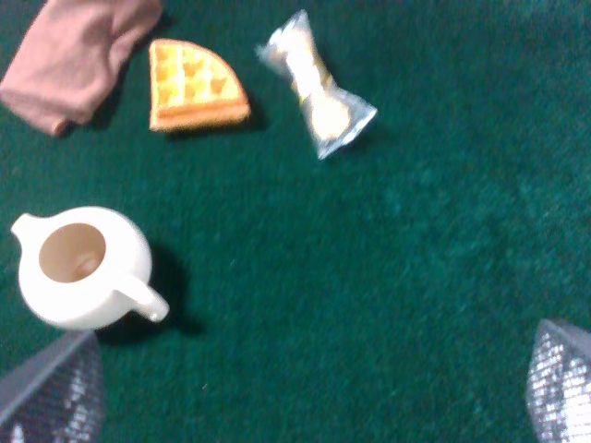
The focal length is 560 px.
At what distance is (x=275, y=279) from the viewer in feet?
1.43

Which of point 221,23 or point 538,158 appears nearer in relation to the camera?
point 538,158

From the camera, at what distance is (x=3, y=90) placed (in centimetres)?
51.1

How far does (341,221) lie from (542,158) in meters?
0.18

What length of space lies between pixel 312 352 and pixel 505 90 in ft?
0.96

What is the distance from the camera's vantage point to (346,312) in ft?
1.38

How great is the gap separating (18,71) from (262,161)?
0.771 ft

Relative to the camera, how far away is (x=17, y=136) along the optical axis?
1.685 feet

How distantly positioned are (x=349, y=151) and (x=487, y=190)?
0.12m

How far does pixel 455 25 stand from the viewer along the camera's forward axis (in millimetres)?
546

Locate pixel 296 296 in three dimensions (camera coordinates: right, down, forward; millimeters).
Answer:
(-1, 57, 429)

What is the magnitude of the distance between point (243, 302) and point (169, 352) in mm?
64

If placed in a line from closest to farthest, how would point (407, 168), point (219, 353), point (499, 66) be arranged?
point (219, 353)
point (407, 168)
point (499, 66)

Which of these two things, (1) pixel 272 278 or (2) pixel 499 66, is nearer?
(1) pixel 272 278

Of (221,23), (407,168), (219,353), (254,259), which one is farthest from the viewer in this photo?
(221,23)

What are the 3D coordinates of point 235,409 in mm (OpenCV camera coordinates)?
(-44, 130, 394)

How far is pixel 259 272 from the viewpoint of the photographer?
0.44 meters

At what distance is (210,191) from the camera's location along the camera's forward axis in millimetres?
477

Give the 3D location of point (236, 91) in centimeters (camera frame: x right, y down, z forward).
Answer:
(-5.2, -11.1, 48.2)

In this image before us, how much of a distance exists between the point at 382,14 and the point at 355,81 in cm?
8.8

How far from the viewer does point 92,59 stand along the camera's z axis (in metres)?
0.52

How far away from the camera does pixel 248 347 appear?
1.356 ft
